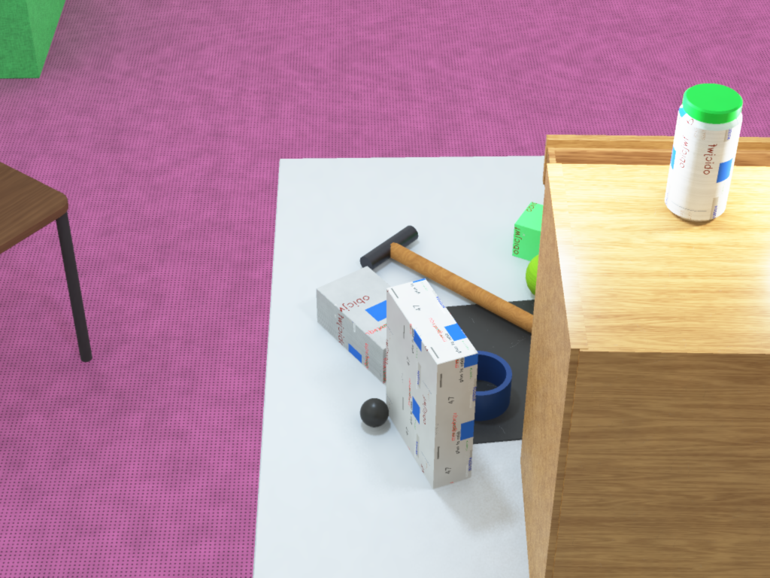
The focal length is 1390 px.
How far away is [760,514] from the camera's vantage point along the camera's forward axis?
144.4cm

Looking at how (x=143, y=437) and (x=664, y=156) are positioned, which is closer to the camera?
(x=664, y=156)

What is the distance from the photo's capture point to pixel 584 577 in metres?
1.51

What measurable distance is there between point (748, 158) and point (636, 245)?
1.443 ft

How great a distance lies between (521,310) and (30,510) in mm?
1375

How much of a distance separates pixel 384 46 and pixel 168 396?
68.28 inches

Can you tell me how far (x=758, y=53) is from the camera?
4.49 m

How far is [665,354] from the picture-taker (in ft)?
4.29

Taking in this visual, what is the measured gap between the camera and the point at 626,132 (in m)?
4.11

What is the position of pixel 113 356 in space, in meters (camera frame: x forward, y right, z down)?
(3.327, -0.652, 0.161)

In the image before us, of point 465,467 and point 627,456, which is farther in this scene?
point 465,467

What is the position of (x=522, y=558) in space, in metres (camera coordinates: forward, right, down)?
(1.722, 0.171, 0.334)

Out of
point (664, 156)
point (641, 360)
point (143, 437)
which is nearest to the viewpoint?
point (641, 360)

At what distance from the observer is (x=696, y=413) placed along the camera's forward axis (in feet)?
4.45

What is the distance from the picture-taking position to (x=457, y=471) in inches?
71.25

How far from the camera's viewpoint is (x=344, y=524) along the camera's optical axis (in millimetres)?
1764

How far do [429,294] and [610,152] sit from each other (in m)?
0.30

